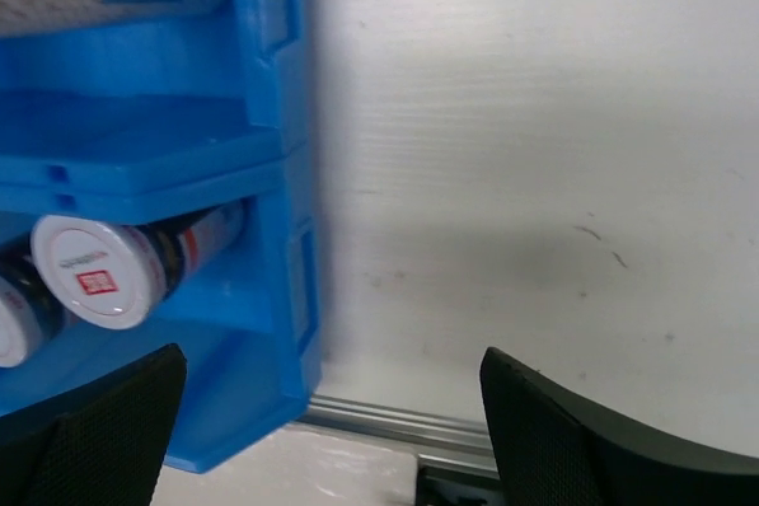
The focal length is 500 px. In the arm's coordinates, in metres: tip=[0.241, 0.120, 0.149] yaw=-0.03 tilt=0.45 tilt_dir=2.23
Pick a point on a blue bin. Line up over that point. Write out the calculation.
Blue bin: pixel (144, 121)
Spot straight below the gripper: (420, 199)
Error right in the image ≈ -0.118 m
Error up in the image ≈ 0.043 m
Image right, in the arm's axes = (cos(yaw), sin(yaw)) = (cos(-0.03), sin(-0.03)) = (1.000, -0.030)
Image up, in the arm's axes = (-sin(yaw), cos(yaw)) = (0.030, 1.000)
Move = error right · image right + error up · image up = -0.118 · (1.000, -0.030) + 0.043 · (0.030, 1.000) = (-0.117, 0.047) m
Goal = tip + move = (0.241, 0.120) + (-0.117, 0.047) = (0.124, 0.167) m
Length of the move = √((-0.117)² + 0.047²) = 0.126 m
Lined up before the move (within 0.02 m)? 0.126 ≥ 0.02, so no
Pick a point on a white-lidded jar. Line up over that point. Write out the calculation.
White-lidded jar: pixel (3, 314)
Spot straight below the gripper: (420, 199)
Error right in the image ≈ -0.196 m
Error up in the image ≈ -0.049 m
Image right, in the arm's axes = (cos(yaw), sin(yaw)) = (cos(-0.03), sin(-0.03)) = (1.000, -0.030)
Image up, in the arm's axes = (-sin(yaw), cos(yaw)) = (0.030, 1.000)
Move = error right · image right + error up · image up = -0.196 · (1.000, -0.030) + (-0.049) · (0.030, 1.000) = (-0.197, -0.043) m
Goal = tip + move = (0.241, 0.120) + (-0.197, -0.043) = (0.044, 0.077) m
Length of the move = √((-0.197)² + (-0.043)²) = 0.202 m
Lined up before the move (within 0.02 m)? 0.202 ≥ 0.02, so no
